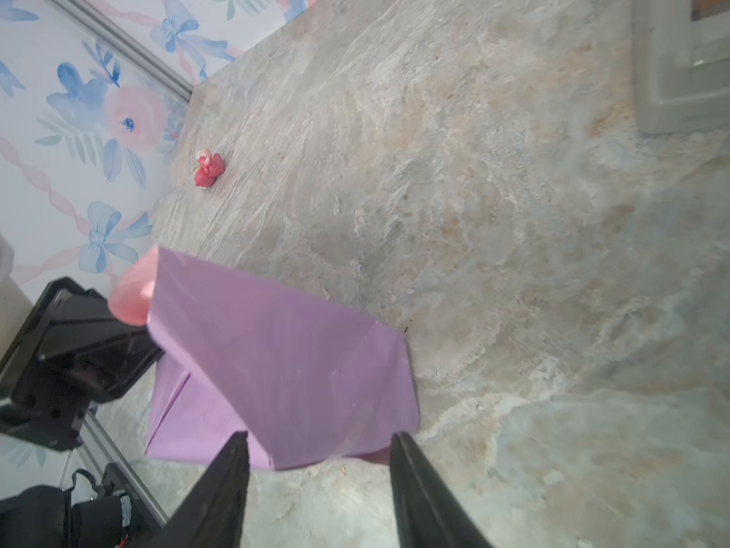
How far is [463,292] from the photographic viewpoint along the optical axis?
24.5 cm

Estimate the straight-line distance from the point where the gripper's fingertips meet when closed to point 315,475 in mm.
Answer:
210

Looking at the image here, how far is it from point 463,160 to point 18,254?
0.74 meters

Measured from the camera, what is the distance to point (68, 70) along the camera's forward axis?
53.1 centimetres

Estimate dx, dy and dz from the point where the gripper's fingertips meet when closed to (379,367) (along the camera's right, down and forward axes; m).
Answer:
(0.024, 0.010, 0.122)

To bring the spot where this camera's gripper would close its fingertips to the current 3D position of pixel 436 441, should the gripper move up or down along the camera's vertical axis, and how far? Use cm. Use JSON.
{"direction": "down", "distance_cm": 6.1}

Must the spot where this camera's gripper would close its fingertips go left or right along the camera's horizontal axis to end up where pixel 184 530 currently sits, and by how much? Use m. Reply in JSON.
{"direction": "left", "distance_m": 0.020}

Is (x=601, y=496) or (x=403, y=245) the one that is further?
(x=403, y=245)

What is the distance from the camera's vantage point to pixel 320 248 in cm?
33.2

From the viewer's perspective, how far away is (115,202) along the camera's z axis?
604mm

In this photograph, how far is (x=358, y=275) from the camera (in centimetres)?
29.7

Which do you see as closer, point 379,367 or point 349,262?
point 379,367

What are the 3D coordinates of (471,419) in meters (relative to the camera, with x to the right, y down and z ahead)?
(0.070, 0.093, 0.221)

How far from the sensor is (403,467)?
0.08 meters

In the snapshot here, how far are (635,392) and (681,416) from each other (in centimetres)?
1.7

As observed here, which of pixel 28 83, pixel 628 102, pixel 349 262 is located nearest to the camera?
pixel 628 102

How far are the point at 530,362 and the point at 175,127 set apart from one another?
2.818 ft

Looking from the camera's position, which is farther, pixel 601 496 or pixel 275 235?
pixel 275 235

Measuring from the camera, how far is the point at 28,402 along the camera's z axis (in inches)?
5.85

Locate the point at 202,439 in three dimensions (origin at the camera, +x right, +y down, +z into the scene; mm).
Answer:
(-93, 88, 163)

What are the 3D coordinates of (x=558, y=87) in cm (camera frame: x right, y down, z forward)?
(14.0, -12.8, 24.9)

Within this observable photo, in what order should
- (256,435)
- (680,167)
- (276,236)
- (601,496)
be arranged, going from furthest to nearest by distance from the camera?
(276,236) > (680,167) > (601,496) > (256,435)

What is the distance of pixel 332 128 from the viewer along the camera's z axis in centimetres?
37.2

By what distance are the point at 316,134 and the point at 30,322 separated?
32.9 centimetres

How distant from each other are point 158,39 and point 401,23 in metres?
0.58

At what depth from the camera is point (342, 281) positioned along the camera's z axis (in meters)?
0.31

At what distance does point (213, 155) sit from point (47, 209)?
361 millimetres
